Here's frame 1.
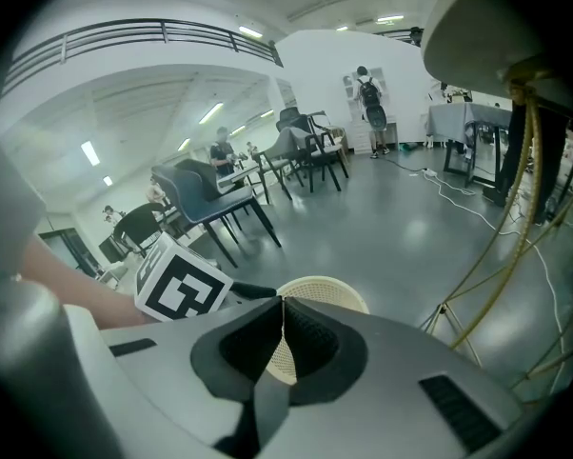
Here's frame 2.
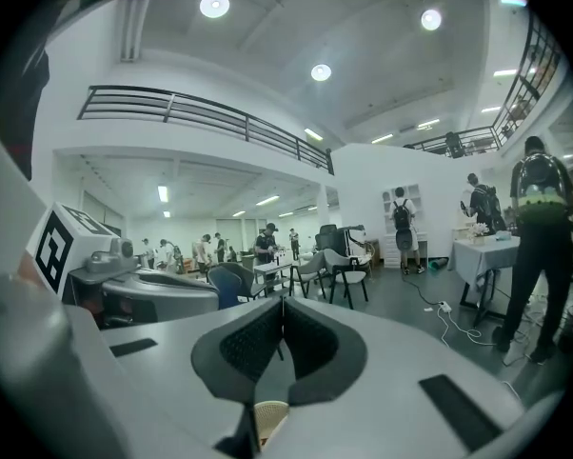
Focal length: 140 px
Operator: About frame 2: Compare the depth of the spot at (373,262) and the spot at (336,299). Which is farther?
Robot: the spot at (373,262)
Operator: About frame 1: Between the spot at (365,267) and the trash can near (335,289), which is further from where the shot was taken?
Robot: the spot at (365,267)
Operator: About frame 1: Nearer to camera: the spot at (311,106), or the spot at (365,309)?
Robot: the spot at (365,309)
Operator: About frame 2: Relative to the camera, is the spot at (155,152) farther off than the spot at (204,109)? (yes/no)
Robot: no
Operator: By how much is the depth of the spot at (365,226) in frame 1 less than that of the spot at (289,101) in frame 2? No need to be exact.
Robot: 3.02 m
